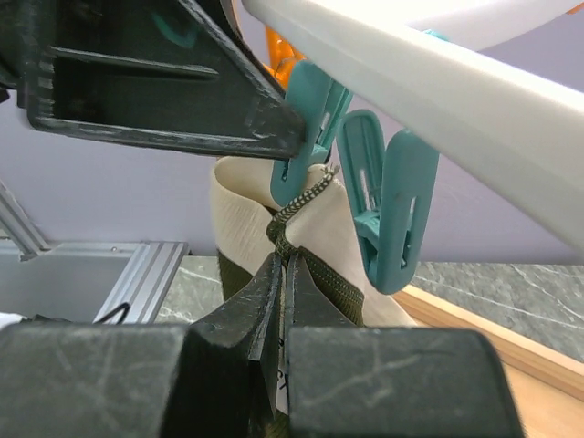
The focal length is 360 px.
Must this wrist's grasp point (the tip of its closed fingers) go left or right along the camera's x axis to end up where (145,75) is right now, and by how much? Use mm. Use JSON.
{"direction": "left", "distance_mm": 45}

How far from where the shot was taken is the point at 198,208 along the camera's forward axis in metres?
0.62

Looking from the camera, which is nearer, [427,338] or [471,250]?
[427,338]

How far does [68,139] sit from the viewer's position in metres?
0.55

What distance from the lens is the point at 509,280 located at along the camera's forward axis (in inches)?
22.14

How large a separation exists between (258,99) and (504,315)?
21.32 inches

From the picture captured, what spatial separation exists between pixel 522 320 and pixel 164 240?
1.998 ft

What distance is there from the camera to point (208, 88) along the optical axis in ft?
0.38

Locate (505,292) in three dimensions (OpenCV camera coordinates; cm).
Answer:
(31.8, 11.5, 54.6)

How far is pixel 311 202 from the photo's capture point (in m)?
0.13

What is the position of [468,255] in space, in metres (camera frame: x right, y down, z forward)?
(0.287, 0.064, 0.605)

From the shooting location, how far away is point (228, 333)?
2.81 inches

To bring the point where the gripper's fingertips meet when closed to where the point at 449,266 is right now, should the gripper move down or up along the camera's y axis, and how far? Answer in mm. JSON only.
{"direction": "down", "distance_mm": 64}

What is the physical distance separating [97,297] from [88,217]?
15.6cm

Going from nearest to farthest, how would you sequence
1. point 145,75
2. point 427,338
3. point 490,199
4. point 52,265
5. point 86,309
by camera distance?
point 427,338 < point 145,75 < point 490,199 < point 86,309 < point 52,265

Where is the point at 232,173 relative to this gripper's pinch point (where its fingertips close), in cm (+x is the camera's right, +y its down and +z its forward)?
(-2.4, -3.7, 0.8)

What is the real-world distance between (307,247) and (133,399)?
10.6 cm

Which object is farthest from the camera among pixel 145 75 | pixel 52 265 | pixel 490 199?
pixel 52 265

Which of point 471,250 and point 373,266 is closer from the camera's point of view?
point 373,266

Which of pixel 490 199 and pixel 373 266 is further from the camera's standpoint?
pixel 490 199

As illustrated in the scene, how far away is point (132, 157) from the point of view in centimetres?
56.0

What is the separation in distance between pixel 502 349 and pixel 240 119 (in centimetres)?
47.7

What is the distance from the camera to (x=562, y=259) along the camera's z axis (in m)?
0.59

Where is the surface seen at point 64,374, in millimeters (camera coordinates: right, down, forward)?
(-21, 14, 31)

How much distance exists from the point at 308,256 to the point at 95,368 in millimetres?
106

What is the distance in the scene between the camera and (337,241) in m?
0.14

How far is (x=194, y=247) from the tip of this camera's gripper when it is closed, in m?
0.56
